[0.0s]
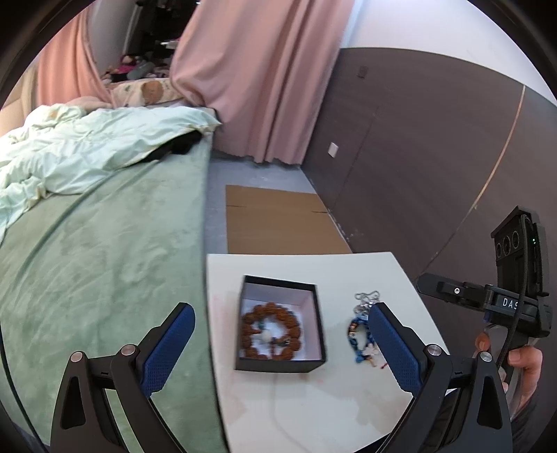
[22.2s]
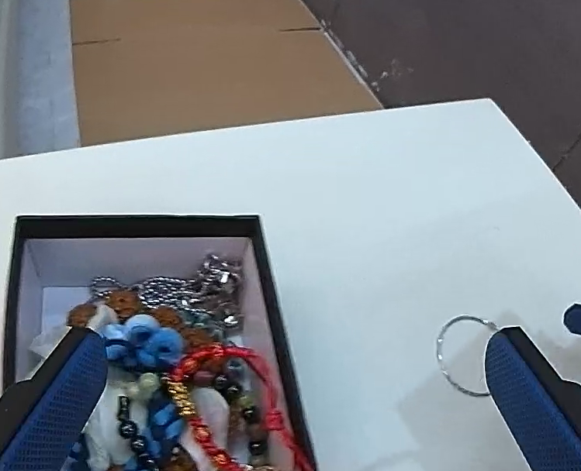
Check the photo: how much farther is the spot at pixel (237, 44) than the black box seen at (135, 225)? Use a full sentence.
Measured from the camera, the spot at pixel (237, 44) sits behind the black box seen at (135, 225) by 94.1 cm.
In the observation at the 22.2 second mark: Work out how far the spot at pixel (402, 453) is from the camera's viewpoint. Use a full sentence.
Seen from the camera, the spot at pixel (402, 453) lies at a depth of 21.8 cm.
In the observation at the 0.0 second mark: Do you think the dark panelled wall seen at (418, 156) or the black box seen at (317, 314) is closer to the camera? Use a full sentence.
From the camera's viewpoint, the closer of the dark panelled wall seen at (418, 156) and the black box seen at (317, 314) is the black box.
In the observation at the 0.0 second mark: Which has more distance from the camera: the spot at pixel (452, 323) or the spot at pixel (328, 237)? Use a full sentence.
As for the spot at pixel (328, 237) and the spot at pixel (452, 323), the farther away is the spot at pixel (328, 237).
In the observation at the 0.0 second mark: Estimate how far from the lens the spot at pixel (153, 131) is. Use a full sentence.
The range from the camera to the spot at pixel (153, 131) is 56.9 cm.
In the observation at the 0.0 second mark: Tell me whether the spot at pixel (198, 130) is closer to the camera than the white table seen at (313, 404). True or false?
False.
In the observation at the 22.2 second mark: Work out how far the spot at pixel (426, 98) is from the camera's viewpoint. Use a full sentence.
Measured from the camera, the spot at pixel (426, 98) is 98.2 cm away.
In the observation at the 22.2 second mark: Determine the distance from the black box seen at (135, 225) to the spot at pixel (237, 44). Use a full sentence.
The distance of the black box seen at (135, 225) from the spot at pixel (237, 44) is about 105.8 cm.
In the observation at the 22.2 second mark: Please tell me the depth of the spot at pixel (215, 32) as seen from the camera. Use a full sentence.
Measured from the camera, the spot at pixel (215, 32) is 114.3 cm away.
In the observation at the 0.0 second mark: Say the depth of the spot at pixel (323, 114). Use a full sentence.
The camera is separated from the spot at pixel (323, 114) by 148.3 cm.
